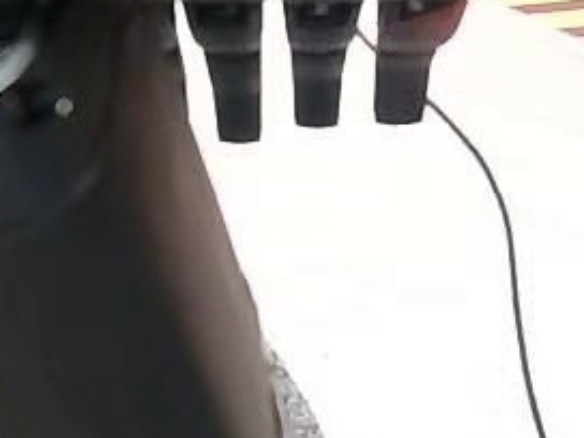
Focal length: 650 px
Checking the surface at column 436, row 41 against the surface at column 65, row 177, the farther from the camera turns out to be the surface at column 436, row 41.
The depth gap between the surface at column 63, row 232 and the farther surface at column 228, row 366 is 21 mm.
The surface at column 168, row 299 appears at a camera distance of 69 mm.
